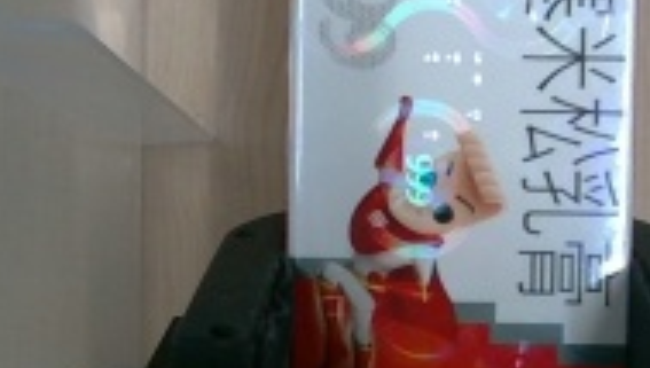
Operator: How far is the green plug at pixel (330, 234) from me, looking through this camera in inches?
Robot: No green plug in view
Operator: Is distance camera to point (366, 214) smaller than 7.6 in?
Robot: Yes
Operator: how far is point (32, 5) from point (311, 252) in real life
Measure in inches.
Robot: 5
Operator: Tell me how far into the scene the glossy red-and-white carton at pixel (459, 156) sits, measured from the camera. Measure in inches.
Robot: 3
